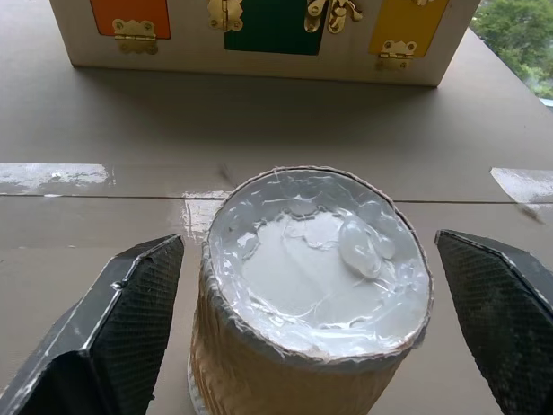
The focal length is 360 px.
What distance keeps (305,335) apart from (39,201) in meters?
0.162

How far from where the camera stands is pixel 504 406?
70mm

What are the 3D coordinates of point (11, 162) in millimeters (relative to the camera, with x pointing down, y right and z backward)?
(-24, -143, -188)

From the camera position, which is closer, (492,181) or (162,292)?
(162,292)

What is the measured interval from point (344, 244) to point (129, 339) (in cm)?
5.2

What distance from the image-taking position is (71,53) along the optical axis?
25.2cm

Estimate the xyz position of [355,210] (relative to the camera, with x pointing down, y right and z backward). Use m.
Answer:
(0.001, 0.021, -0.095)

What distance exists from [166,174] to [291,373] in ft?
0.491

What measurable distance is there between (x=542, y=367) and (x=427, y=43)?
0.278m

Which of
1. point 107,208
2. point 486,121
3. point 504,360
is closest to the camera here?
point 504,360

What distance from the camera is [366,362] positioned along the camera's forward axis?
70 mm

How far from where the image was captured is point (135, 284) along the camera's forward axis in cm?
7.1

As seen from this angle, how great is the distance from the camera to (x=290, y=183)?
3.78 inches

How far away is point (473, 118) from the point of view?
0.270m

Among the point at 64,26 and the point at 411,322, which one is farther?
the point at 64,26

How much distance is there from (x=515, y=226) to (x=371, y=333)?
0.167 metres

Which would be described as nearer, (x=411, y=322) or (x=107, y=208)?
(x=411, y=322)

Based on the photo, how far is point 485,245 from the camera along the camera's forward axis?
0.080 m

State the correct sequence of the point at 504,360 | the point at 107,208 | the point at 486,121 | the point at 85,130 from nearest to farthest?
1. the point at 504,360
2. the point at 107,208
3. the point at 85,130
4. the point at 486,121

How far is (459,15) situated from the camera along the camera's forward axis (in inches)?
10.37

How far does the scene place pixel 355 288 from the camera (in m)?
0.082

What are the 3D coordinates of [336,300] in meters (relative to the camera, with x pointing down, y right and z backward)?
(0.021, 0.013, -0.079)

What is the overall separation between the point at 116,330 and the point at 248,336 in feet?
0.078
